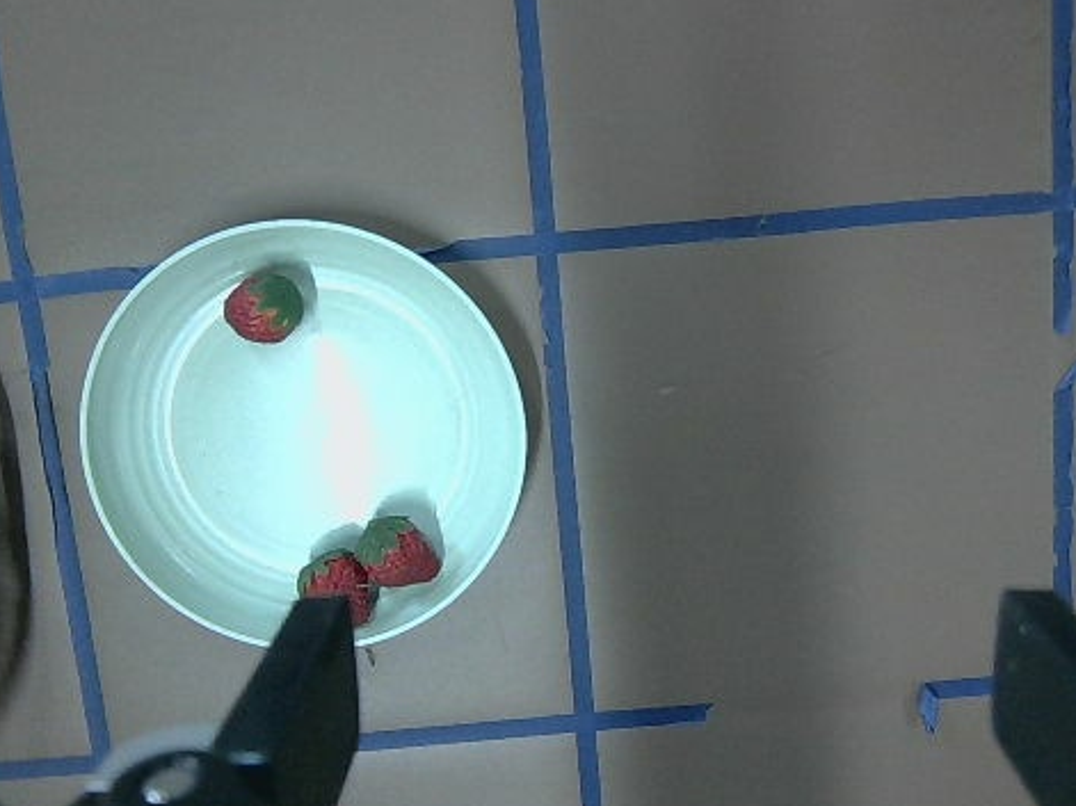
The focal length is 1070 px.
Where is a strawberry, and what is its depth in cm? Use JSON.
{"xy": [391, 549], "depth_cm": 47.8}
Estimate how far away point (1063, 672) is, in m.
0.124
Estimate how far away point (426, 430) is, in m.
0.496
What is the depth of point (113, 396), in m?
0.478
